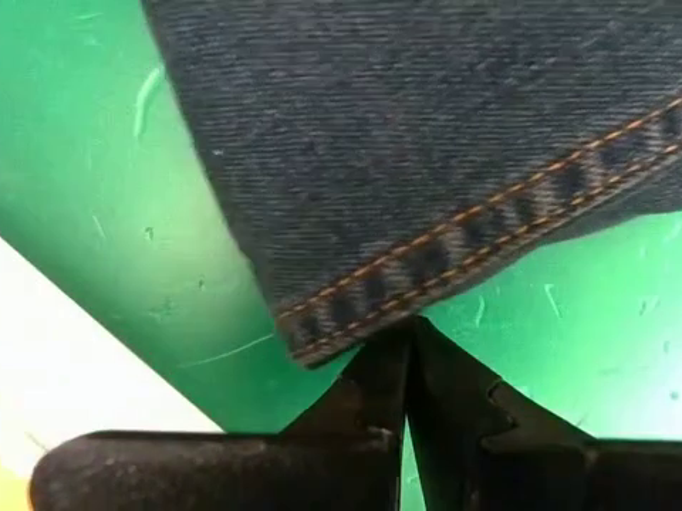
| the point at 522,263 distance from lens | 0.10 m |
| the point at 546,423 z-depth | 0.06 m |
| 3D dist the point at 546,423 to the point at 495,209 | 0.04 m |
| camera range to the point at 495,209 | 0.09 m |
| depth reading for the point at 604,243 | 0.10 m |
| measured depth of the point at 66,84 | 0.09 m |
| the point at 111,107 z distance from camera | 0.09 m |
